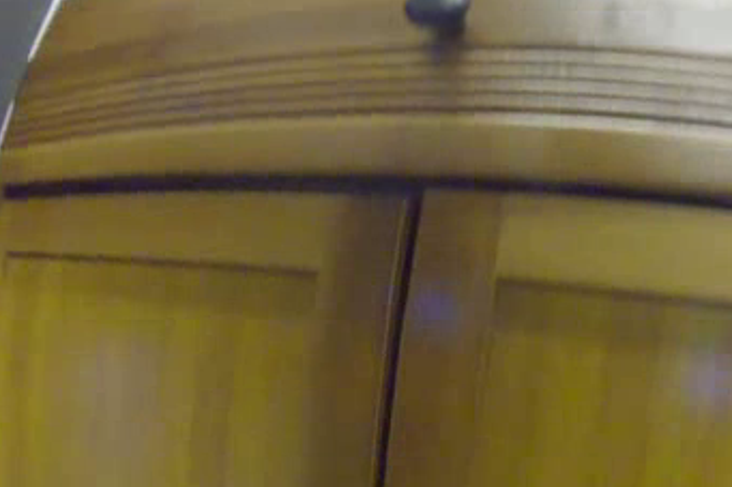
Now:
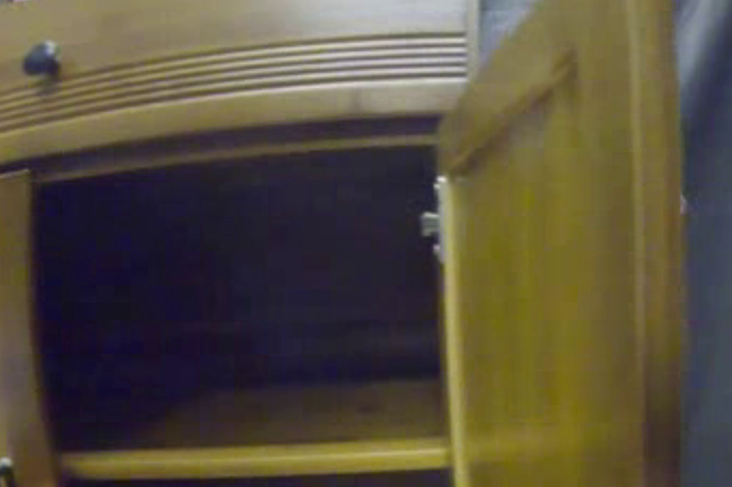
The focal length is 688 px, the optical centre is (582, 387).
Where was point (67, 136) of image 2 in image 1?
[468, 146]
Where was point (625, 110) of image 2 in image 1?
moved
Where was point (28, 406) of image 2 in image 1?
out of view
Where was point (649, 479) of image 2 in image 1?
moved
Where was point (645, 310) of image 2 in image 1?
moved
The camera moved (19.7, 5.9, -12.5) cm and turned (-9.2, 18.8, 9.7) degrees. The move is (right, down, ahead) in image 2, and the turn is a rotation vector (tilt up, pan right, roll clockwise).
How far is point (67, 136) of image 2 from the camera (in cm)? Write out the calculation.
Match in image 1: (468, 146)
Lens distortion: too large to triangulate
Depth by eye ≈ 30.7 cm
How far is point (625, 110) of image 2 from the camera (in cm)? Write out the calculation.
Match in image 1: it moved, so can't triangulate
Depth by eye ≈ 12.6 cm
